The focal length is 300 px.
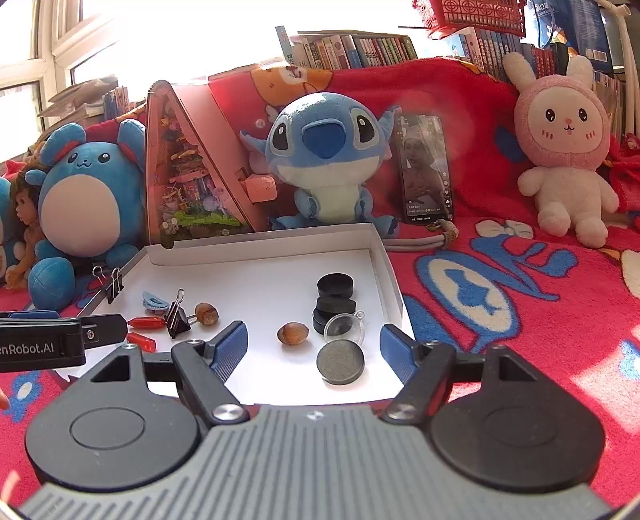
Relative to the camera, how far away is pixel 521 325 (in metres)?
0.203

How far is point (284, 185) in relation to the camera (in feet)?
1.244

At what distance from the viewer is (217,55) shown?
1.820ft

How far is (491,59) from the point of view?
1.160 feet

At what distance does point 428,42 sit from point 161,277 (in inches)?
22.81

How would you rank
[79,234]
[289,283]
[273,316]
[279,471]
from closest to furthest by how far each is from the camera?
[279,471]
[273,316]
[289,283]
[79,234]

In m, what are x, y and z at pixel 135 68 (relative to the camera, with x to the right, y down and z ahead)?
(-0.481, -0.494, 0.564)

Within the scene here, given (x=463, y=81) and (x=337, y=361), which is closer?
(x=337, y=361)

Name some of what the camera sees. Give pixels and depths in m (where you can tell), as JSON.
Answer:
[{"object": "black binder clip", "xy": [176, 316], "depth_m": 0.245}, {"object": "grey disc", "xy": [340, 361], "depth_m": 0.195}, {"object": "pink bunny", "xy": [563, 147]}, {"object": "white shallow box", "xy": [383, 256], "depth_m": 0.275}, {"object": "phone", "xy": [424, 167], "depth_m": 0.394}, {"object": "clear dome", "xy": [344, 327]}]

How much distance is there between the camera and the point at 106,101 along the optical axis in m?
0.387

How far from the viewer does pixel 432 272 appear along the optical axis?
287mm

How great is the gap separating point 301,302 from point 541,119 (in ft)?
1.319

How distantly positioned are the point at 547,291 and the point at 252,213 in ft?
1.169

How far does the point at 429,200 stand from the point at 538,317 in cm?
23.7

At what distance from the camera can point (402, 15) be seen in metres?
0.435

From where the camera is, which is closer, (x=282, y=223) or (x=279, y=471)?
(x=279, y=471)

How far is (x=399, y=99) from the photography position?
0.387 m

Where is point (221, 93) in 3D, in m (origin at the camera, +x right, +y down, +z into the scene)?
(-0.146, -0.248, 0.392)
